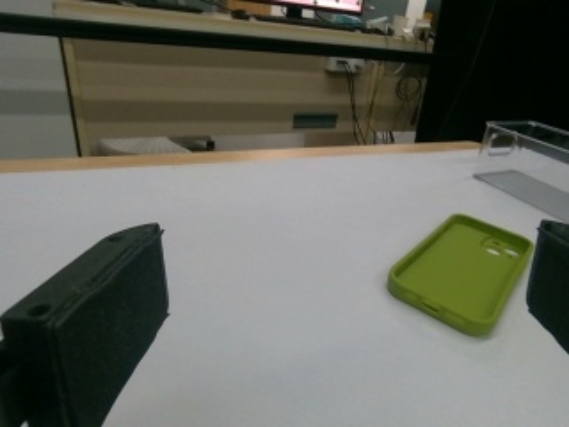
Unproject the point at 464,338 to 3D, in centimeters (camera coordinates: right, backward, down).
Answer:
(11.3, -23.5, 7.9)

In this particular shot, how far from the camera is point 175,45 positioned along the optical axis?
1.042 m

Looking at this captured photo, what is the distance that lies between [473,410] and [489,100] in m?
1.308

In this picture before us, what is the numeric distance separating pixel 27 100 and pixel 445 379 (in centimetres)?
142.0

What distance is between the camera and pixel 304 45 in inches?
45.81

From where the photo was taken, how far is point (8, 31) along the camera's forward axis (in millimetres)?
903

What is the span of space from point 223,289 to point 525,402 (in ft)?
0.613

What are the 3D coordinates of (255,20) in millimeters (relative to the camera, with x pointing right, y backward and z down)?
(-111, -1483, -740)

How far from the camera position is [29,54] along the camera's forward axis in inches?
46.47

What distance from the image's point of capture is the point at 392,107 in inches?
70.07

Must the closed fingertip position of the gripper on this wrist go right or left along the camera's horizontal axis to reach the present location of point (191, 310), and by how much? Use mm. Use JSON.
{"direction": "left", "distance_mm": 73}

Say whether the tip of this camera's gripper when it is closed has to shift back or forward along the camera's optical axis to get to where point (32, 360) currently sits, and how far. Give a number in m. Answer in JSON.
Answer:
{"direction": "back", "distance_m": 0.054}

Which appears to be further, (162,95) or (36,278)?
(162,95)

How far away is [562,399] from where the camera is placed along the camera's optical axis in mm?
198

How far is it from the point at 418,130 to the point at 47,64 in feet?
4.400

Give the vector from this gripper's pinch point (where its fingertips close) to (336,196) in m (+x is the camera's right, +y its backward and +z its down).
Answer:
(0.040, -0.297, -0.026)

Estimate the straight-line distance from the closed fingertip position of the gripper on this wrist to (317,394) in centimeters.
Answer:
11.6

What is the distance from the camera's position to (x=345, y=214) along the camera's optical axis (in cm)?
37.5

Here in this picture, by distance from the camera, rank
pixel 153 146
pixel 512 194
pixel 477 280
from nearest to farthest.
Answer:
pixel 477 280
pixel 512 194
pixel 153 146

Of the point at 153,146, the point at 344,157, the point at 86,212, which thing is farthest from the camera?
the point at 153,146

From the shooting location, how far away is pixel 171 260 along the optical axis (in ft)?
0.936

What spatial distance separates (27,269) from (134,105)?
1.240 metres

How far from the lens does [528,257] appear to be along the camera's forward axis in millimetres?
309

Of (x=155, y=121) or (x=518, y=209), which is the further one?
(x=155, y=121)

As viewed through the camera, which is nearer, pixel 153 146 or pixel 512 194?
pixel 512 194

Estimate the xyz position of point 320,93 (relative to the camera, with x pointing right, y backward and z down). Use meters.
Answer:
(0.155, -1.620, -0.506)

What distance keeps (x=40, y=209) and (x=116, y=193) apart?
63mm
